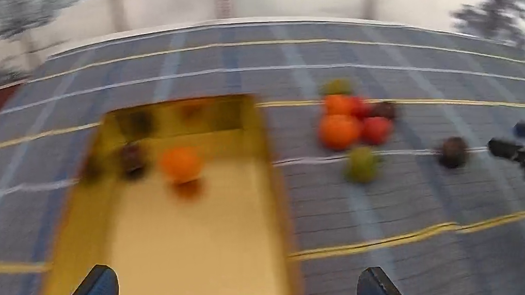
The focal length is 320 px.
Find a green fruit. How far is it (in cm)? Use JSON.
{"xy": [362, 159], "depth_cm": 28.1}
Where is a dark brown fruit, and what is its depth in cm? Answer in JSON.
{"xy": [454, 148], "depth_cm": 29.3}
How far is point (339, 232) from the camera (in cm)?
26.2
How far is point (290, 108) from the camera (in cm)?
39.2
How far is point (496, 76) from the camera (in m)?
0.471
